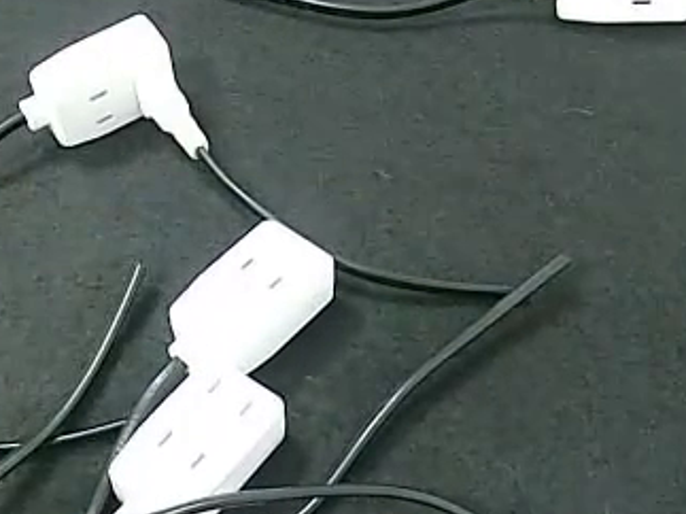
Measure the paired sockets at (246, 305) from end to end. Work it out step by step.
Actual span ≈ 5.4 cm
Opposite edges: (184, 361), (314, 245)
Span in the image = √((314 − 184)² + (361 − 245)²) = 174 px
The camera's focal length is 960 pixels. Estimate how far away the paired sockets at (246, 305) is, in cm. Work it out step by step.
Depth = focal length × actual span ÷ span in the image = 960 × 5.4 ÷ 174 = 29.8 cm
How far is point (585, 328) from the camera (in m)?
0.292
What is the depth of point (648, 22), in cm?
35.1
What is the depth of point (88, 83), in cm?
34.7
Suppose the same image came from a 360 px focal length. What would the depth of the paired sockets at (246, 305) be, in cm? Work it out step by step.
Depth = focal length × actual span ÷ span in the image = 360 × 5.4 ÷ 174 = 11.2 cm
